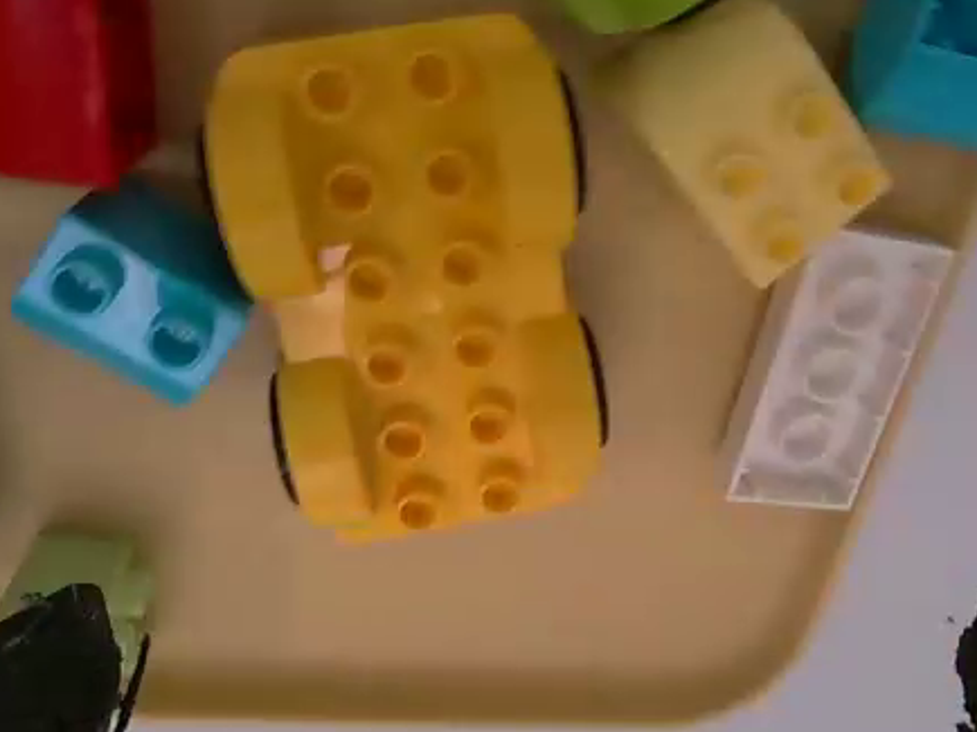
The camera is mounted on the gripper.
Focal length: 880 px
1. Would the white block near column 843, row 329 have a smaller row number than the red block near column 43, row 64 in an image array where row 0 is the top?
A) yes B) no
B
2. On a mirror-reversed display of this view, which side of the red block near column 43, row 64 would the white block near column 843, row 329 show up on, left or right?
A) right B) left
B
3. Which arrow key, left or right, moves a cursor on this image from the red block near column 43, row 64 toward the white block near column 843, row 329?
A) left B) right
B
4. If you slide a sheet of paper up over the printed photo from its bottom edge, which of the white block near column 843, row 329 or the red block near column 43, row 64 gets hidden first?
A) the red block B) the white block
B
